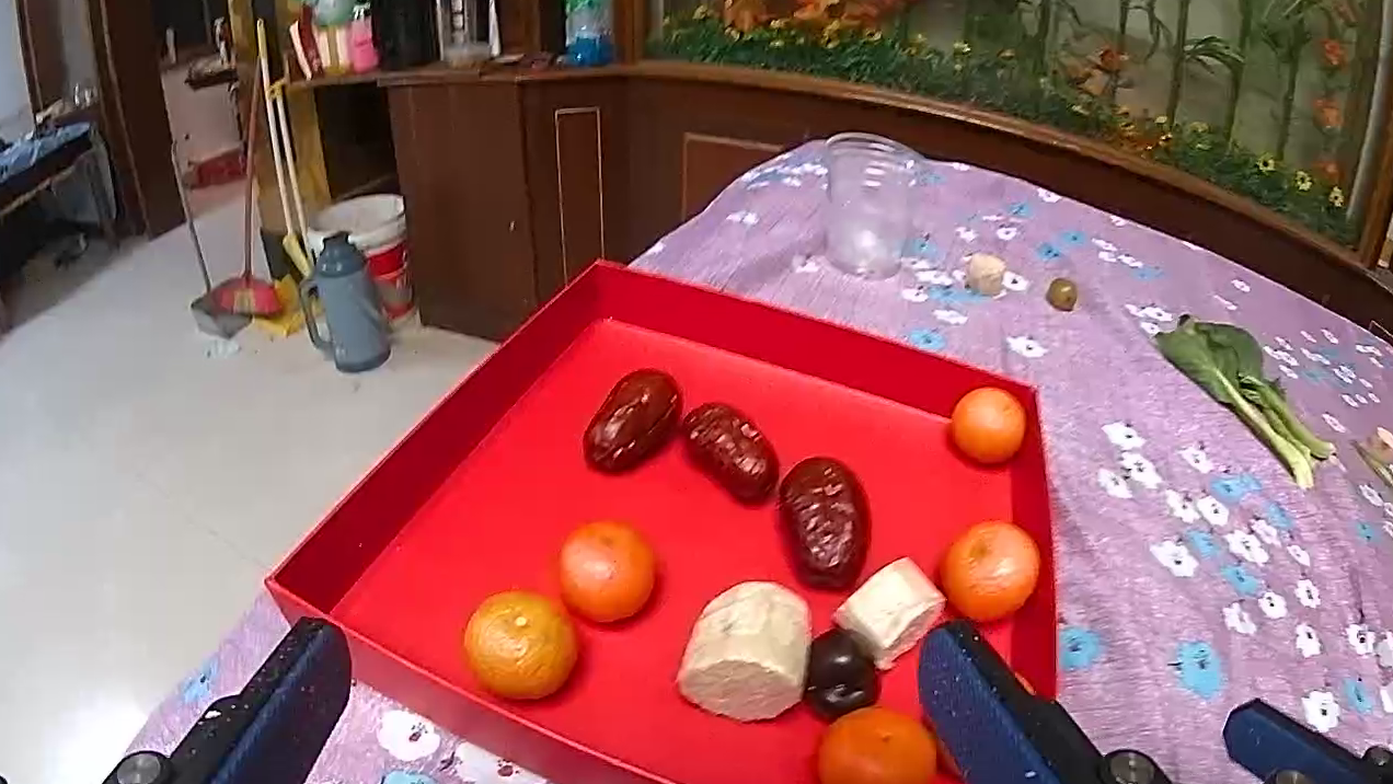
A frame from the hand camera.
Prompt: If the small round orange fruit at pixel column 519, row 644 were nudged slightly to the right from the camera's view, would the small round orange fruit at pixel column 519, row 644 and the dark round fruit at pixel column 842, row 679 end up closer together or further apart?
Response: closer together

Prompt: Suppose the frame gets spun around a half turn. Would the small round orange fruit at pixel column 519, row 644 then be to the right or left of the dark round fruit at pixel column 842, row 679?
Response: right

